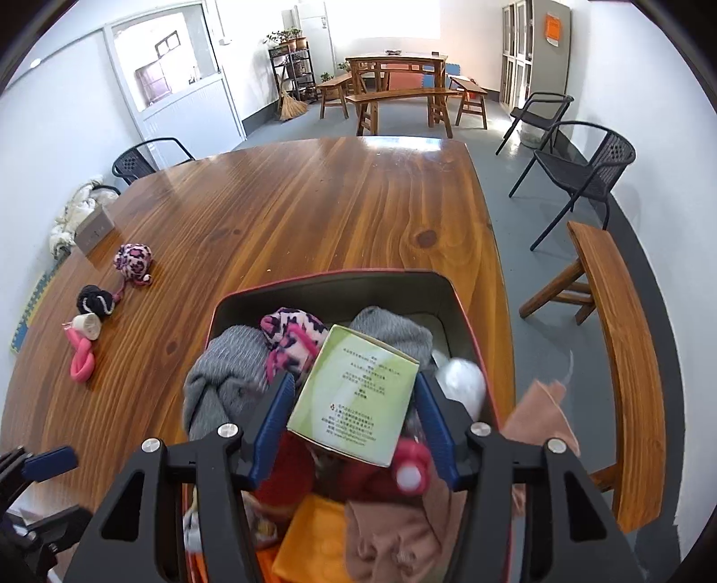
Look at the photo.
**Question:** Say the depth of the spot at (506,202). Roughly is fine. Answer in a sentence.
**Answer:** The spot at (506,202) has a depth from the camera of 145 cm.

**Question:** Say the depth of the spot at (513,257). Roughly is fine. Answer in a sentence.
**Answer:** The spot at (513,257) has a depth from the camera of 120 cm.

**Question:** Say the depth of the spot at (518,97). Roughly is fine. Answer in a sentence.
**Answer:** The spot at (518,97) has a depth from the camera of 207 cm.

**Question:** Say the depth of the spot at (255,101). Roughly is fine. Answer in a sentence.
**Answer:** The spot at (255,101) has a depth from the camera of 249 cm.

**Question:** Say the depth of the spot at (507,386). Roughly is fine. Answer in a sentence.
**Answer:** The spot at (507,386) has a depth from the camera of 19 cm.

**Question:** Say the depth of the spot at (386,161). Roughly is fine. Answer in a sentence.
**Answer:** The spot at (386,161) has a depth from the camera of 40 cm.

